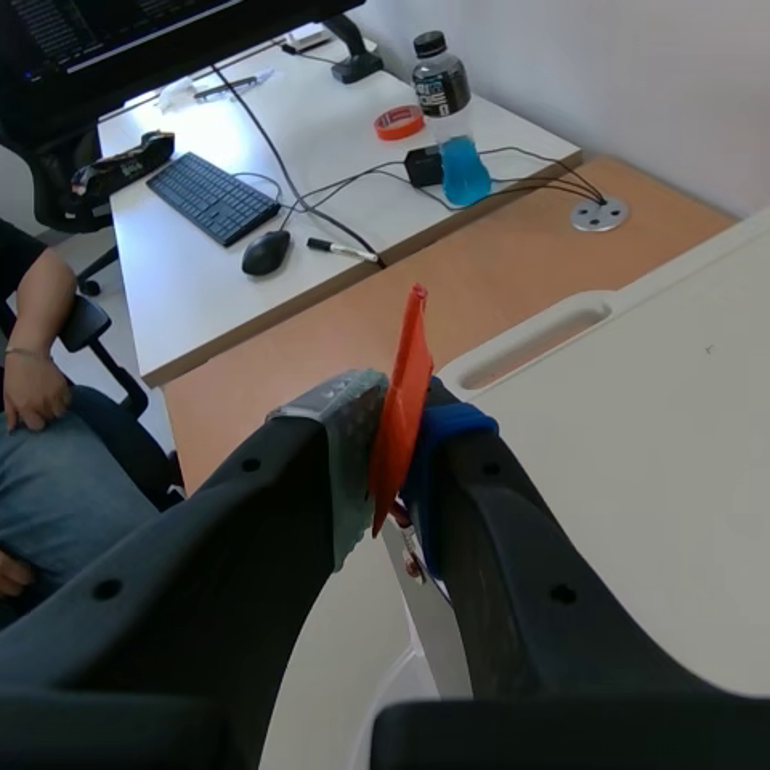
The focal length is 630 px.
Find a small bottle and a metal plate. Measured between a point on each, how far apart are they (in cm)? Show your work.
Small bottle: pixel (438, 76), depth ≈ 78.1 cm
Metal plate: pixel (592, 217), depth ≈ 82.9 cm
Offset in the image plane ≈ 26.1 cm
Depth offset = 82.9 − 78.1 = 4.8 cm
Total distance = √(offset in the image plane² + depth offset²) = √(26.1² + 4.8²) = 26.5 cm
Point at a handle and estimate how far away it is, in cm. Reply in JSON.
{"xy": [478, 369], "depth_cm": 38.5}
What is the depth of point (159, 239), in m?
1.093
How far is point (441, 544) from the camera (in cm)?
10.4
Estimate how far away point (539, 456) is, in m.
0.326
